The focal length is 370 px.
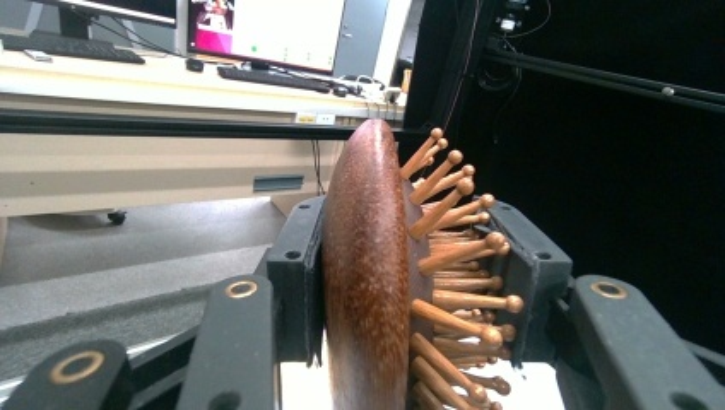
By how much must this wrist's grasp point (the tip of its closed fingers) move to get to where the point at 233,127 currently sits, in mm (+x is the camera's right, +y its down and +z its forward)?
(-340, -206, 828)

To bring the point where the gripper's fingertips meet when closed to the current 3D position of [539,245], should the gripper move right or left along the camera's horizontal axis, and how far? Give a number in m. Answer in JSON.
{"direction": "right", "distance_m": 0.030}

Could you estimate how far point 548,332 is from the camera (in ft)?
0.259

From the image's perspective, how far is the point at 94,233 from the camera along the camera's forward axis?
1.539 metres

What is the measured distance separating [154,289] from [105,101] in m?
0.677

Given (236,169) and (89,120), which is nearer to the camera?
(89,120)

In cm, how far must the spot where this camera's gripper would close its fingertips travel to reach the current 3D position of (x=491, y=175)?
142.8

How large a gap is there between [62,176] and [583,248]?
159.6 cm

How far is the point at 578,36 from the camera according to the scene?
3.578 ft

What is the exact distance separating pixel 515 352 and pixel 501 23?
4.519ft

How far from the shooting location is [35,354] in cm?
101.7

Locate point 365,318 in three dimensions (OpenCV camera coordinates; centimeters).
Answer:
(0.0, 2.1, 6.7)

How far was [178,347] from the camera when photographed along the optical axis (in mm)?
65

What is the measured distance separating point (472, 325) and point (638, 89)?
3.741ft

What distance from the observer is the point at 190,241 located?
1.621 meters

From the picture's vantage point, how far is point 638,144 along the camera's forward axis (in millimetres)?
1006

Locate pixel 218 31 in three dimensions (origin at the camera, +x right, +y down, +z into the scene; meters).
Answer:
(-0.555, -0.663, 1.407)

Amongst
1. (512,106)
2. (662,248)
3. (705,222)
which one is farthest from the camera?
(512,106)

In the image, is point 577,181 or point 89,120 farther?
point 577,181

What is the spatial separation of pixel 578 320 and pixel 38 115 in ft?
3.148

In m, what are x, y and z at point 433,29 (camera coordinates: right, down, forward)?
(0.227, -0.570, 1.201)

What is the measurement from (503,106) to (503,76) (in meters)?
0.111

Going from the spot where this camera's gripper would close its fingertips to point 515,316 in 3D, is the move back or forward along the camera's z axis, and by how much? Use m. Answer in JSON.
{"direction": "back", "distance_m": 0.032}

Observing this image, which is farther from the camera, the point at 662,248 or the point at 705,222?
the point at 662,248

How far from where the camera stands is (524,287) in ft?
0.264

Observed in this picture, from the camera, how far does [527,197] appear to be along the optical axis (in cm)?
132.6

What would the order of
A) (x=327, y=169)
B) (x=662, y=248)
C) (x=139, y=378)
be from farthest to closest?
1. (x=327, y=169)
2. (x=662, y=248)
3. (x=139, y=378)
